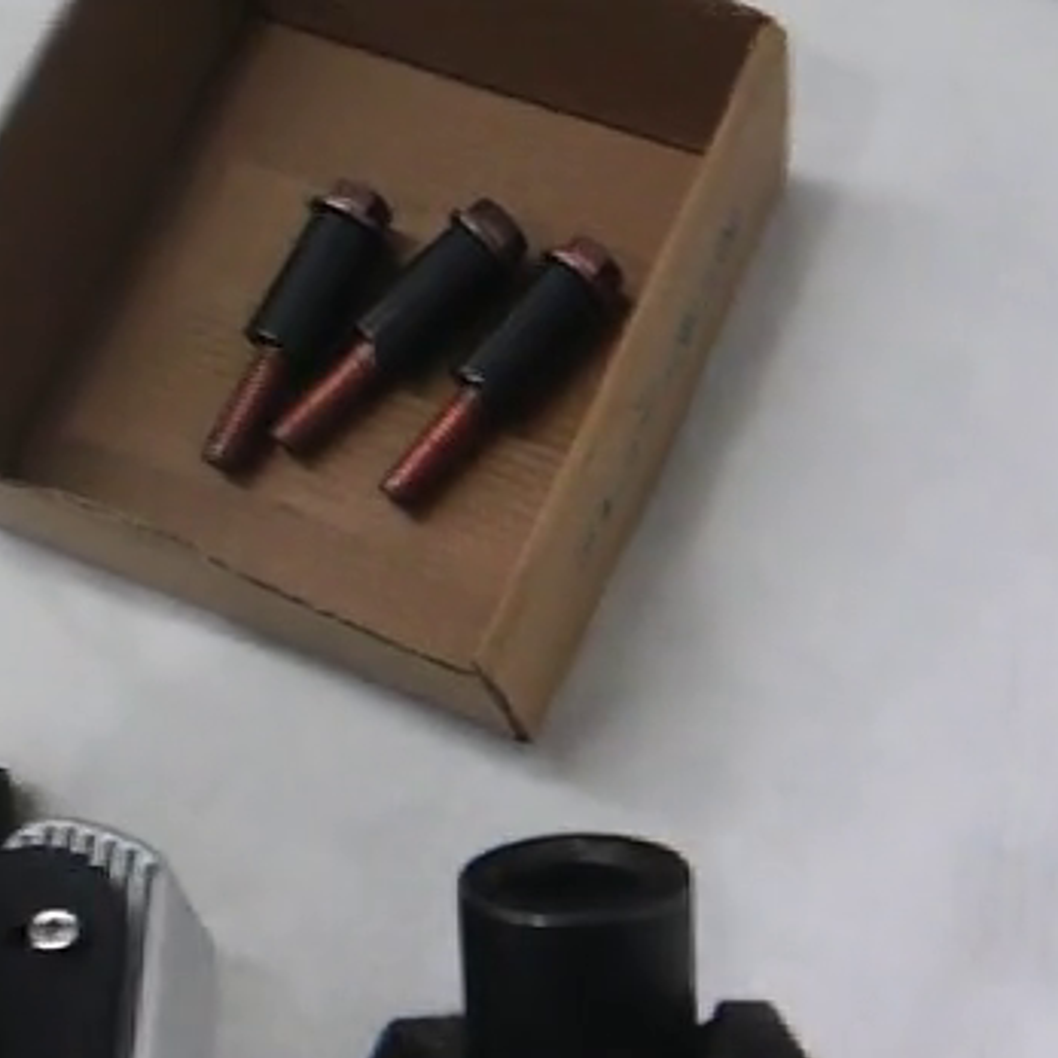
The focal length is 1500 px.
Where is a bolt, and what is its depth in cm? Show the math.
Pixel: (574, 297)
Edge pixels: (407, 508), (608, 254)
Apparent size = sqrt((608 - 407)**2 + (508 - 254)**2) = 324 px
True size ~ 7.5 cm
Distance = focal length * true size / apparent size = 1500 * 7.5 / 324 = 34.7 cm
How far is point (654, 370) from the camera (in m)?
0.31
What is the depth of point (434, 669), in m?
0.30
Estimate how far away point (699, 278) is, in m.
0.32
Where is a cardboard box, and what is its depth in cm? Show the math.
Pixel: (53, 367)
Edge pixels: (8, 110), (686, 401)
Apparent size = sqrt((686 - 8)**2 + (401 - 110)**2) = 738 px
True size ~ 17.0 cm
Distance = focal length * true size / apparent size = 1500 * 17.0 / 738 = 34.6 cm
